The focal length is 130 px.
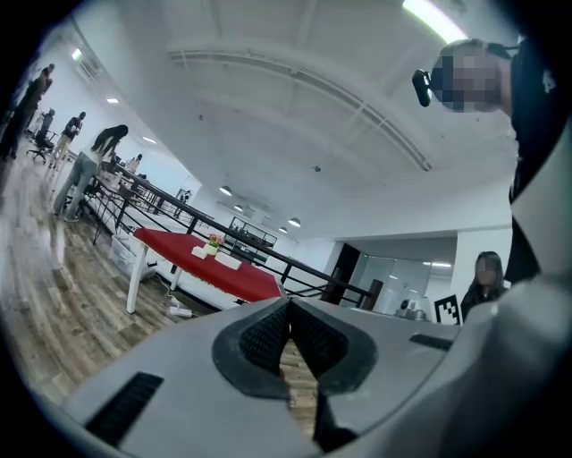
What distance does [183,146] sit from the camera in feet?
10.644

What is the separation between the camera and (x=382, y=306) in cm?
338.8

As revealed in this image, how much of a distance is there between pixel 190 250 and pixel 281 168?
4.250 meters

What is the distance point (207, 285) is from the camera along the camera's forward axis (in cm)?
178.7

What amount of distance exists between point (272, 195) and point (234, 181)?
2.254 metres

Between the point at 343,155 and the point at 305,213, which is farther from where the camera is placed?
the point at 305,213

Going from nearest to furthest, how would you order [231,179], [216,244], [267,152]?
[216,244] → [267,152] → [231,179]

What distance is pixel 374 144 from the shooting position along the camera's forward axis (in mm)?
2173

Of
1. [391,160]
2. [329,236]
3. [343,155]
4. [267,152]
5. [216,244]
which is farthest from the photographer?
[329,236]

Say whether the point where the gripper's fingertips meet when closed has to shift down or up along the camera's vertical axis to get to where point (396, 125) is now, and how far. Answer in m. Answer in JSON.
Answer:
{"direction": "up", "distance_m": 1.637}

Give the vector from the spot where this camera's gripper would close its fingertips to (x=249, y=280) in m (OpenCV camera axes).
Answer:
(-0.303, 0.361, 0.898)

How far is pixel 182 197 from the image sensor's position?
537.2 centimetres

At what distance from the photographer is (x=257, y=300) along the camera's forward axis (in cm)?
77.9

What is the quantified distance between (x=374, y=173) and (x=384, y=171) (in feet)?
0.845

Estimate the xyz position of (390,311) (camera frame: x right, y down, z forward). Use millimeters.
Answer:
(3070, 2493, 3051)

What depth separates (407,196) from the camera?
2.072m

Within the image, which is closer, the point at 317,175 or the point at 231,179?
the point at 317,175

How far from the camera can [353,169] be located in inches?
122.29

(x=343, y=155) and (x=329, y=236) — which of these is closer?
(x=343, y=155)

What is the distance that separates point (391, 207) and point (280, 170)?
3.685 m

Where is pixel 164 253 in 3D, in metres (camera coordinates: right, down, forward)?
(-0.811, 0.167, 0.699)

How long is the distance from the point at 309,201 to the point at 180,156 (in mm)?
5161

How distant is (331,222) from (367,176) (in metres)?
2.148

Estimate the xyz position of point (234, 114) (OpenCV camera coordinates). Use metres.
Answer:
(-1.417, -3.093, 2.862)

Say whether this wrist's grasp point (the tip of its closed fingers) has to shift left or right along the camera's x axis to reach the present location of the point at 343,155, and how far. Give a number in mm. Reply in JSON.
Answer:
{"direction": "right", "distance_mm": 1341}

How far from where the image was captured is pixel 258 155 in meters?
4.260

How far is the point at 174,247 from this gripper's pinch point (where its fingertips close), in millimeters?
1045
